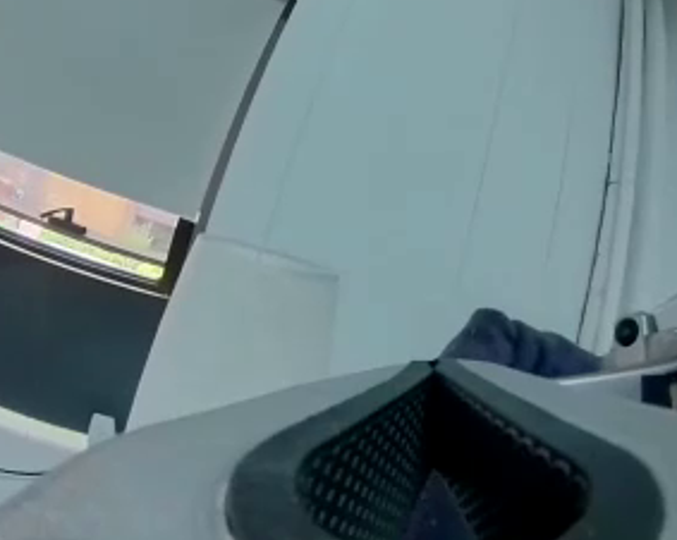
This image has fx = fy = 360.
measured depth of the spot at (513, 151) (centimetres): 78.5
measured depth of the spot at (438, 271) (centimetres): 76.3
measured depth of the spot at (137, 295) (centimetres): 51.7
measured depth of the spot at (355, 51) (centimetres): 62.2
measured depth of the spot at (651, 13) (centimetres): 87.9
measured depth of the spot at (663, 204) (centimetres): 92.4
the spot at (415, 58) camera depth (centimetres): 66.1
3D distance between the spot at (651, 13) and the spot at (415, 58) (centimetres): 130.5
